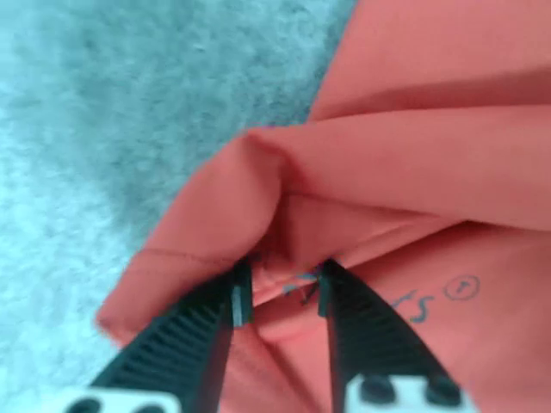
What's the camera's distance to pixel (362, 317)? Roughly is fine.
around 10 cm
Which is the more faraway one, pixel (244, 311) or pixel (190, 372)?
pixel (244, 311)
Which of pixel (164, 348) and pixel (227, 283) is the camera farther from?
pixel (227, 283)
Pixel (371, 387) — depth? Roughly is fine.
around 8 cm
Depth to pixel (374, 371), please. Roughly is fine.
around 8 cm
